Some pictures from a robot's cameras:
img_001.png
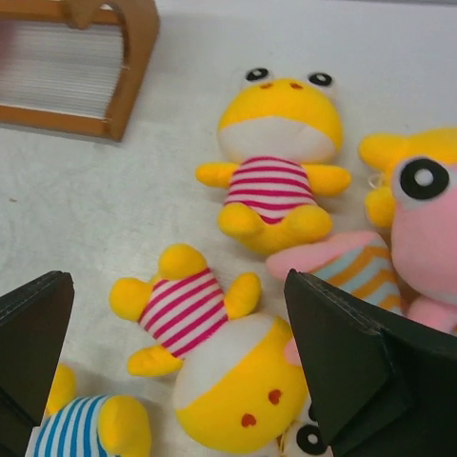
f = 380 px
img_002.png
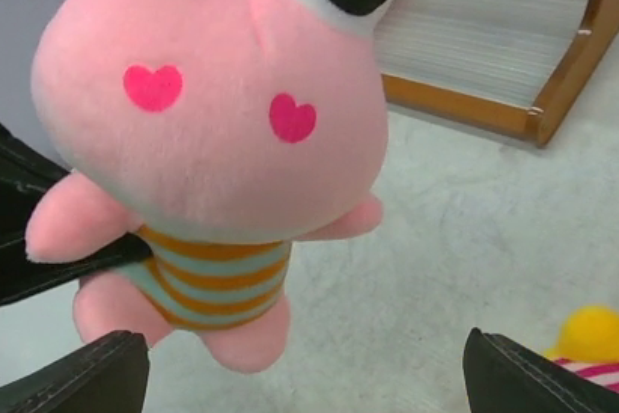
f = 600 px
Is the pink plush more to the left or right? Left
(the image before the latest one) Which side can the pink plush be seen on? Right
